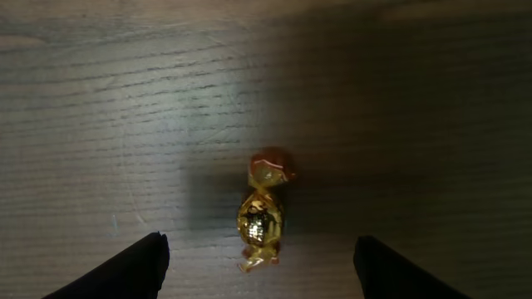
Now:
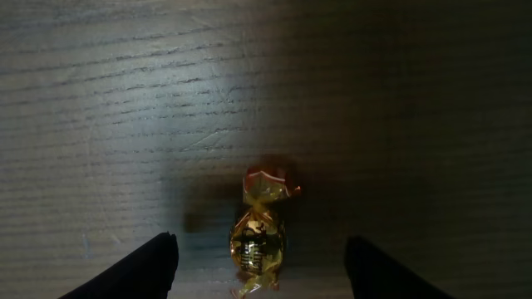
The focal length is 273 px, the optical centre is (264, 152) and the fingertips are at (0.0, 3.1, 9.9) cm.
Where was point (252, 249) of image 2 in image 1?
[255, 224]
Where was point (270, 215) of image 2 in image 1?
[270, 196]
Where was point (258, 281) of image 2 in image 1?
[260, 256]
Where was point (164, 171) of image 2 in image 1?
[183, 161]
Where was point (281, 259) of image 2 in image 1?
[280, 233]
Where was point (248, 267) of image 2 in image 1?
[253, 240]
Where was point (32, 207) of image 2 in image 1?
[72, 191]
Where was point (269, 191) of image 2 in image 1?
[270, 176]
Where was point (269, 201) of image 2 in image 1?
[270, 185]
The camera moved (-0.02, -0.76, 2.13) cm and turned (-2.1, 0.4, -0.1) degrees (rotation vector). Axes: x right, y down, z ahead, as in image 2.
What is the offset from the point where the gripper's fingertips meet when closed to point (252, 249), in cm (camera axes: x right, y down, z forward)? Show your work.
In image 1: (255, 224)
Lens distortion: small
Corrected for the turn = (255, 224) rotated by (2.1, -0.4, 0.1) degrees = (253, 213)
Parallax in y = 213 - 249 = -36 px
Pixels from centre = 213 - 152 = 61 px
Depth = (focal length * move down - pixels from centre * move ahead) / parallax = (273 * (-0.76) - 61 * 2.13) / (-36) = (-207.48 - 129.93) / (-36) = -337.41 / (-36) = 9.4 cm
Right of the camera = (x - centre x) * depth / focal length = (252 - 264) * 9.4 / 273 = -0.4 cm
Down from the camera = (y - centre y) * depth / focal length = (249 - 152) * 9.4 / 273 = 3.3 cm
From the fingertips = (right, down, depth) - fingertips = (-0.4, 3.3, 9.4) - (0.0, 3.1, 9.9) = (-0.4, 0.2, -0.5) cm
Is that point where the fingertips would close? yes
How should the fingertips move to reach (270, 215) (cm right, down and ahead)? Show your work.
In image 1: (270, 196)
Lens distortion: small
Corrected for the turn = (270, 196) rotated by (2.1, -0.4, 0.1) degrees = (268, 186)
Parallax in y = 186 - 215 = -29 px
Pixels from centre = 186 - 152 = 34 px
Depth = (focal length * move down - pixels from centre * move ahead) / parallax = (273 * (-0.76) - 34 * 2.13) / (-29) = (-207.48 - 72.42) / (-29) = -279.9 / (-29) = 9.7 cm
Right of the camera = (x - centre x) * depth / focal length = (270 - 264) * 9.7 / 273 = 0.2 cm
Down from the camera = (y - centre y) * depth / focal length = (215 - 152) * 9.7 / 273 = 2.2 cm
From the fingertips = (right, down, depth) - fingertips = (0.2, 2.2, 9.7) - (0.0, 3.1, 9.9) = (0.2, -0.9, -0.2) cm
Is that point where the fingertips would close? yes
